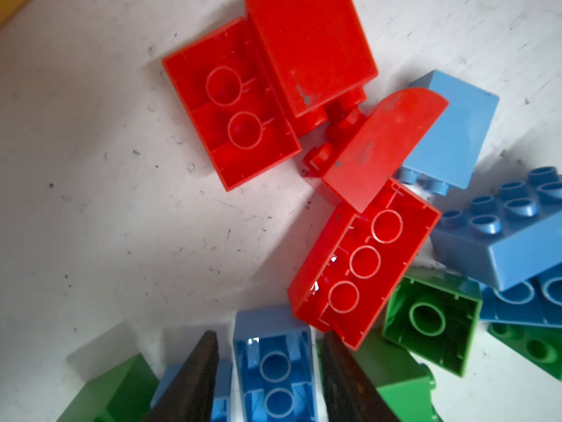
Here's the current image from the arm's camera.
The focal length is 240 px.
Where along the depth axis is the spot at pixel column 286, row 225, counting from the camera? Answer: 0.115 m or so.
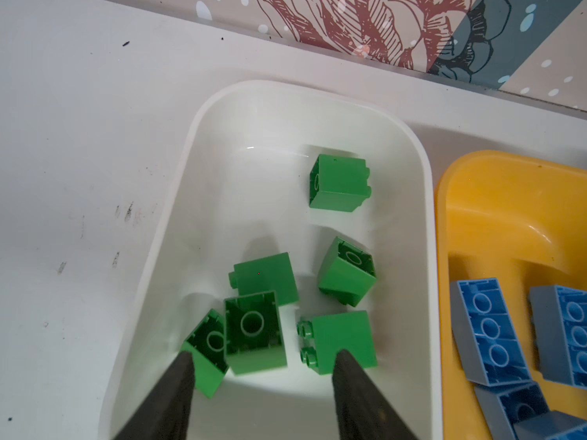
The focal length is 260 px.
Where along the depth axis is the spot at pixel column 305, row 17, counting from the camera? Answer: 0.300 m or so.
